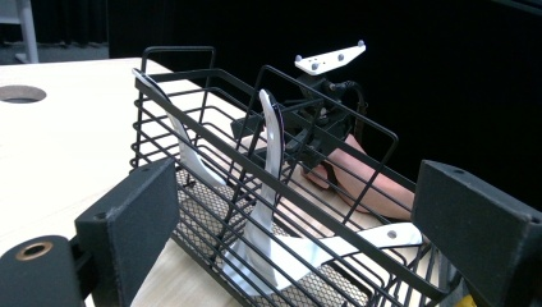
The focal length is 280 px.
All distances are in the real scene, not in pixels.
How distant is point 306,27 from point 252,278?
1155mm

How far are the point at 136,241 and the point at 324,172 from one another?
29.4 cm

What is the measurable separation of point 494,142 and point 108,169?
1178mm

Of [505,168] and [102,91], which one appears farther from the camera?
[505,168]

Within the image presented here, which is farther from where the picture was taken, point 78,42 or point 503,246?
point 78,42

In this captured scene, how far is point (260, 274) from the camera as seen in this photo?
0.542ft

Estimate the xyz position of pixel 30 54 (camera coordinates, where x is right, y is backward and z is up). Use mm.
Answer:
(-1385, -1585, 571)

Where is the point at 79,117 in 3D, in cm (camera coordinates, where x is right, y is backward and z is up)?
(-23.4, -33.8, 4.5)

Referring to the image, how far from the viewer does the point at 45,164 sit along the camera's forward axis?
0.26 metres

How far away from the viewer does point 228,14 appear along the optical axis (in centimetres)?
130.8

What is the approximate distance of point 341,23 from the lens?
1078 mm

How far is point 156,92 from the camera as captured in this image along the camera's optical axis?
0.17 metres

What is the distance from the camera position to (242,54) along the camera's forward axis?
1341 mm

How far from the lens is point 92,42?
2.12 metres

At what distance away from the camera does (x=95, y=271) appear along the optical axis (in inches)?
2.42

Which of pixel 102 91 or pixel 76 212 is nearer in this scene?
pixel 76 212

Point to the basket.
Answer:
[202,198]

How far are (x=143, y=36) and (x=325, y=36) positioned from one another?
0.91m
